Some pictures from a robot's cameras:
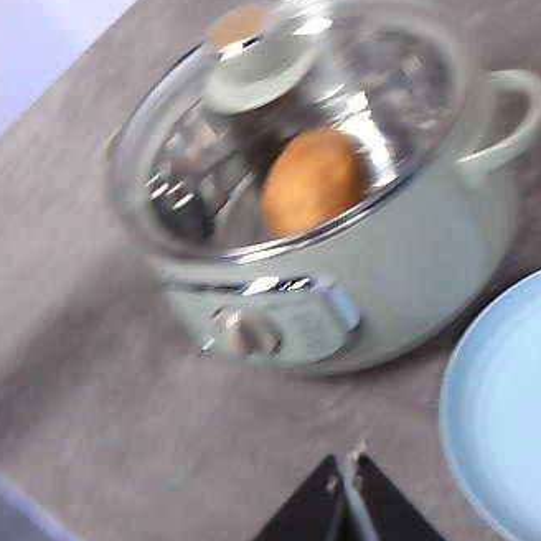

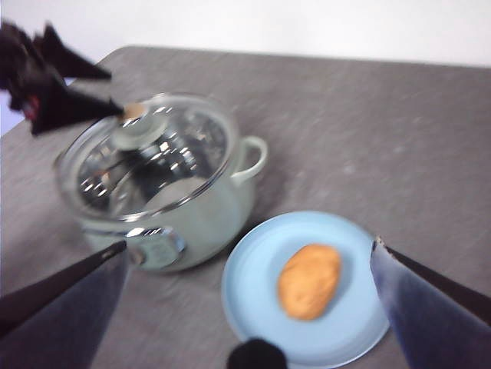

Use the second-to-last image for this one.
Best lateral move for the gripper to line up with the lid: right.
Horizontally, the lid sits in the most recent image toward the left.
